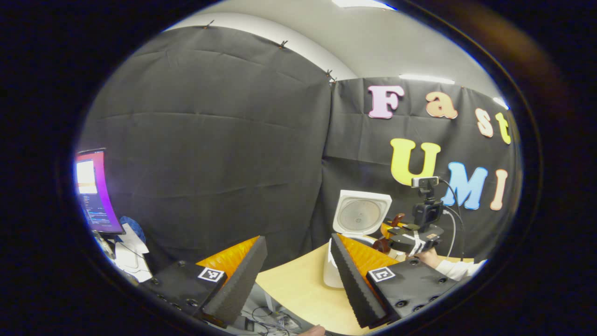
What's the range from the camera to point (371, 161)? Answer in meters. Leave out the unit. 1.016
I need the actual distance from point (373, 118) to point (337, 112), not the on-screen one. Answer in meters. Leave out the unit. 0.351
Roughly how much farther back than point (388, 179) is point (311, 225)? Answer in meters. Leave out the unit. 0.365
Check which of point (241, 164) and point (373, 118) is farther from the camera. point (373, 118)
Quick one: depth of point (337, 112)? Answer in meters. Leave out the unit. 1.241
Is point (276, 158) more distant from the camera than 0.7 m? Yes
How far is point (276, 158) away from point (388, 179)? Answer in meters. Leave out the unit. 0.789
